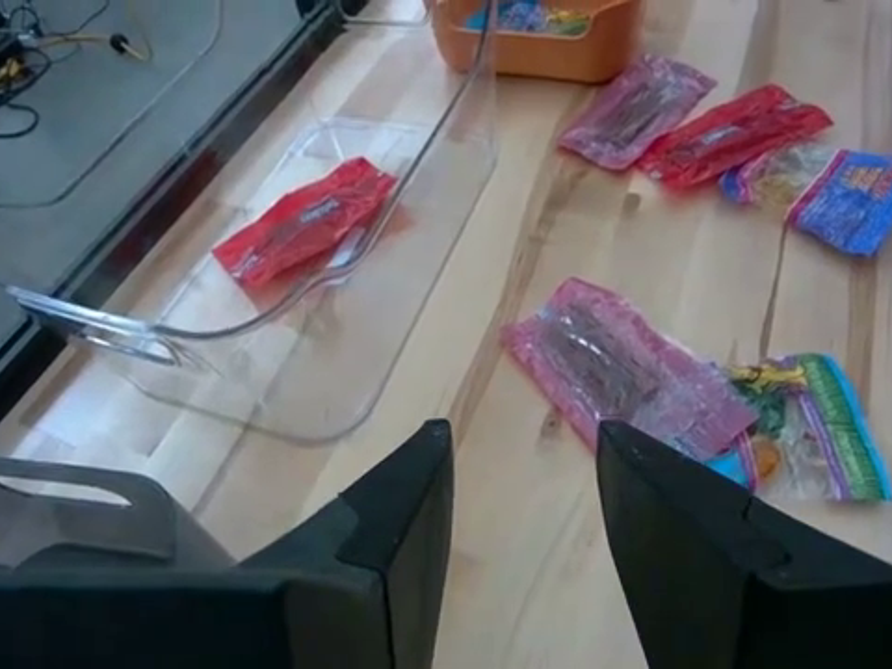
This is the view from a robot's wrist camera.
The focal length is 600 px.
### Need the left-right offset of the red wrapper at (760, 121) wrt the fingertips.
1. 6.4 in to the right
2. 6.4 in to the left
1

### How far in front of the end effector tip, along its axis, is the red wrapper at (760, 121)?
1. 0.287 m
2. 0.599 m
1

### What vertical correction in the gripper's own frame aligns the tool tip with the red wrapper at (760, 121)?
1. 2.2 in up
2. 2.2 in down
1

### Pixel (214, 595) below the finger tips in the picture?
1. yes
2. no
1

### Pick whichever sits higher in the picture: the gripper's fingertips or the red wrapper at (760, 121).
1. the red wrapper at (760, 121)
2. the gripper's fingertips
1

